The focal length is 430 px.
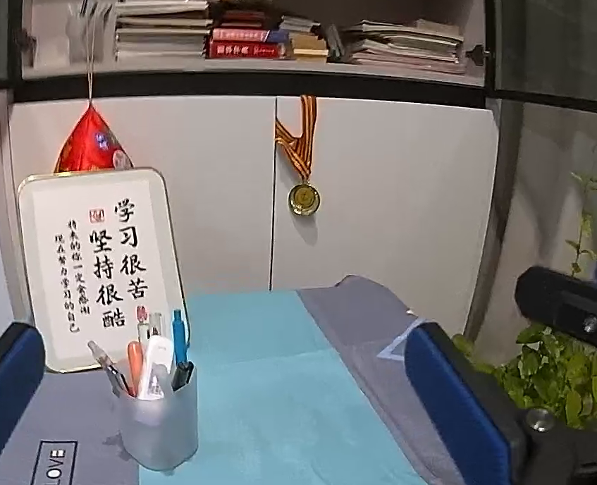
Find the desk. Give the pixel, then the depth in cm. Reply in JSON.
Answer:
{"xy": [298, 482], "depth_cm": 35.2}

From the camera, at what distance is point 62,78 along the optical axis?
68.2 cm

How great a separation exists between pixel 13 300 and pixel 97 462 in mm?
560

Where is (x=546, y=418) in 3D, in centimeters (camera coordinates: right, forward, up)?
(5.4, 7.6, -3.8)

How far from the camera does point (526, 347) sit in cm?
66.4

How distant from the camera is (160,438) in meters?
0.327

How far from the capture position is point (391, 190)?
2.957ft

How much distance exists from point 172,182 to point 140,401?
543mm

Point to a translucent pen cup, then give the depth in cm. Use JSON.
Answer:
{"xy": [158, 425], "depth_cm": 32.0}

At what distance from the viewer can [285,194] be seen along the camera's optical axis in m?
0.847

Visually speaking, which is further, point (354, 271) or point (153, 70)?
point (354, 271)

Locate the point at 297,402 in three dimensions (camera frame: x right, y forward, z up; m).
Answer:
(0.003, 0.458, -0.178)

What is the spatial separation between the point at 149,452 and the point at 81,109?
0.619 metres

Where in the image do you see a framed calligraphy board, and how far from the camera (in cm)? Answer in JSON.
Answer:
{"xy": [99, 268], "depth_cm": 48.1}

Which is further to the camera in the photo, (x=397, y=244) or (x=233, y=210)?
(x=397, y=244)

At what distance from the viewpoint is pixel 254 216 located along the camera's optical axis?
847 mm

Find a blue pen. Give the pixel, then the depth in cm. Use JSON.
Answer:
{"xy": [180, 339], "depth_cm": 35.8}

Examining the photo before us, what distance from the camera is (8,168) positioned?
2.256ft

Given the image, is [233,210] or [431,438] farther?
[233,210]

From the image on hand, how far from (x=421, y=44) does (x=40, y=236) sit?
909 mm

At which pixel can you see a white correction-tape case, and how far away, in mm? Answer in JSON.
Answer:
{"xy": [155, 364], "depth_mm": 343}

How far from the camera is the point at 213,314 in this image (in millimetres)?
623
